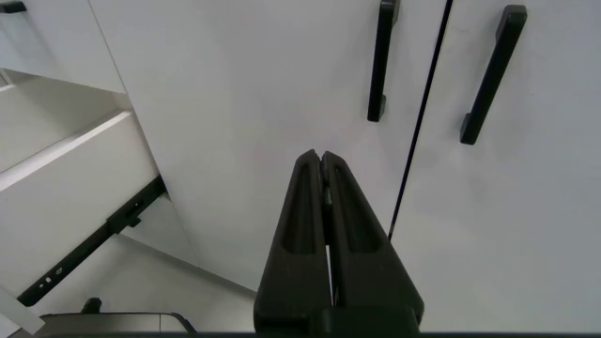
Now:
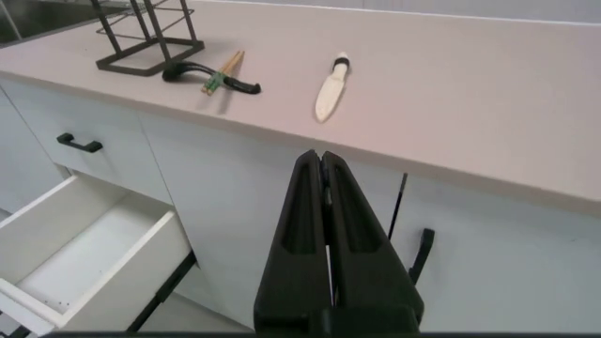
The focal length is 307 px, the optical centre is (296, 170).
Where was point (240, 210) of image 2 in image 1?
[209, 72]
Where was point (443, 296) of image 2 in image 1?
[518, 165]
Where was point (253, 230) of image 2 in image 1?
[228, 107]
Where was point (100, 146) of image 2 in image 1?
[23, 9]
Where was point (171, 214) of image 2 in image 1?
[126, 114]
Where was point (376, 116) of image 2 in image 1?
out of view
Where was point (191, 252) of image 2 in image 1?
[158, 177]
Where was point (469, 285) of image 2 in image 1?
[570, 131]
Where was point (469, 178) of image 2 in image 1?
out of view
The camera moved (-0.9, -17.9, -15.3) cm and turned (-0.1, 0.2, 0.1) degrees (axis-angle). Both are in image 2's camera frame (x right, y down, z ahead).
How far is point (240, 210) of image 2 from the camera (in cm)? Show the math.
In image 1: (209, 72)
Lens distortion: small
Corrected for the turn = (209, 72) rotated by (0.1, -0.2, -0.1) degrees = (208, 71)
Disparity in y = 71 - 210 = -139 px
Pixels from centre = 71 - 170 = -99 px
Depth = (focal length * move down - pixels from centre * move ahead) / disparity = (307 * (-17.9) - (-99) * (-15.3)) / (-139) = (-5495.3 - 1514.7) / (-139) = -7010 / (-139) = 50.4 cm
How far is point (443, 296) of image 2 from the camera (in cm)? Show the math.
In image 1: (518, 165)
Lens distortion: small
Corrected for the turn = (518, 165) rotated by (0.1, -0.2, -0.1) degrees = (516, 164)
Disparity in y = 164 - 296 = -132 px
Pixels from centre = 164 - 170 = -6 px
Depth = (focal length * move down - pixels from centre * move ahead) / disparity = (307 * (-17.9) - (-6) * (-15.3)) / (-132) = (-5495.3 - 91.8) / (-132) = -5587.1 / (-132) = 42.3 cm
